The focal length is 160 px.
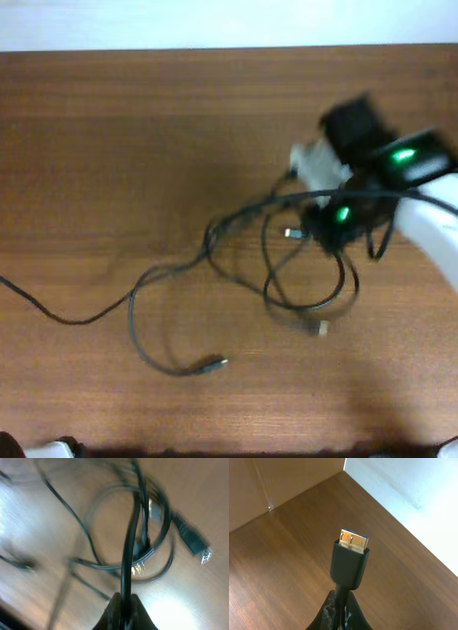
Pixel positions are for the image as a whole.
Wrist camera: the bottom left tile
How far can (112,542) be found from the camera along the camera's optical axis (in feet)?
0.87

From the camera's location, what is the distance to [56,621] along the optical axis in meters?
0.32

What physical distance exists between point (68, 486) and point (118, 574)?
170 millimetres

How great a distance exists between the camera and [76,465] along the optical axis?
0.25 metres

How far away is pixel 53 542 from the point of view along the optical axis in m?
0.28

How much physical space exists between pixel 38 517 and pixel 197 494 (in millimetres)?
267

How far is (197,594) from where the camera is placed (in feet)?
0.83

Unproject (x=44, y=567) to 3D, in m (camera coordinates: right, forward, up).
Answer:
(-0.130, 0.299, -0.043)

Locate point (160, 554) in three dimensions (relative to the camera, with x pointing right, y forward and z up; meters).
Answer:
(0.078, 0.252, -0.017)

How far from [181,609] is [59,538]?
0.815ft

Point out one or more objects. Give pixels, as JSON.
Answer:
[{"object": "plug", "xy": [196, 546]}]

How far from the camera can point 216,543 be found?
23.2 centimetres

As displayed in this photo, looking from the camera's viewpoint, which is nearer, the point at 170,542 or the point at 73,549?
the point at 170,542

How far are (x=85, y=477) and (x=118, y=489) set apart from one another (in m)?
0.06

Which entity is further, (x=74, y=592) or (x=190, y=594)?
(x=74, y=592)

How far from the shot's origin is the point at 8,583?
32.1cm

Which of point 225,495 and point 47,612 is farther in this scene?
point 47,612

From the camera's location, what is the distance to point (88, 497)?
0.846 feet
